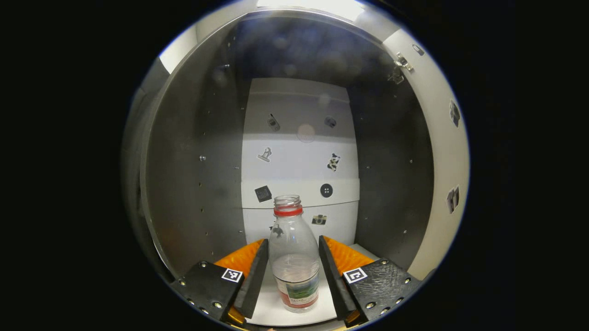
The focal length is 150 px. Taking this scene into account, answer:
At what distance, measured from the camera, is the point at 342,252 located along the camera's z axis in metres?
0.107

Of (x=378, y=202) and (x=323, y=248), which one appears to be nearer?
(x=323, y=248)

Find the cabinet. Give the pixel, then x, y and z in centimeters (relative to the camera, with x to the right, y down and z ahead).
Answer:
(193, 174), at (-11.4, 1.0, 13.8)

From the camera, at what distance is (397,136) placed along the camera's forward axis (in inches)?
10.40

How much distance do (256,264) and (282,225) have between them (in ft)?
0.160

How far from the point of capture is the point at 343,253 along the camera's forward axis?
0.105m

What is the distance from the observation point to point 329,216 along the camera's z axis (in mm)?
417

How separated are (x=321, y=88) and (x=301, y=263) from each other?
0.550 m

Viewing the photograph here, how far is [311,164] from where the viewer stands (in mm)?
423

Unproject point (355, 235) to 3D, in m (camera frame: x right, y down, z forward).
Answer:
(0.206, 0.256, 0.403)

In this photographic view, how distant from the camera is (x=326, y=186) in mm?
420

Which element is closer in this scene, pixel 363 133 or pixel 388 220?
pixel 388 220

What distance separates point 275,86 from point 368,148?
0.372 metres

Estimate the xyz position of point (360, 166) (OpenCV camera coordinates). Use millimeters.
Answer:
(210, -3, 422)

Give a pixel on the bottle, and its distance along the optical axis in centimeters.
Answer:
[293,257], 11.2 centimeters

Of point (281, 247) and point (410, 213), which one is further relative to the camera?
point (410, 213)

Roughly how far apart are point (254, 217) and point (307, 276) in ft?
0.983

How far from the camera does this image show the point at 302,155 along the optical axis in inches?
16.54

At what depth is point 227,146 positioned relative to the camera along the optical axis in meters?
0.264
